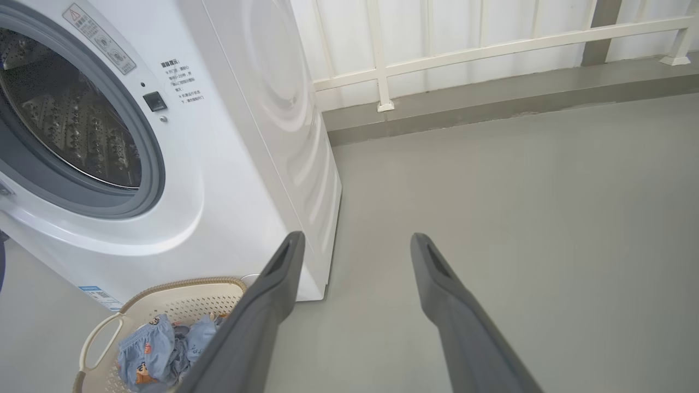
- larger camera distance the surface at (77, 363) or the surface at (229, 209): the surface at (77, 363)
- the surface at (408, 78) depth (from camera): 116.8 cm
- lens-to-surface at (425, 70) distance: 114.4 cm
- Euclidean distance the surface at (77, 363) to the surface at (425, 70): 143.7 cm
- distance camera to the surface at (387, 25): 99.2 cm
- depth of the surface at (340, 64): 107.3 cm
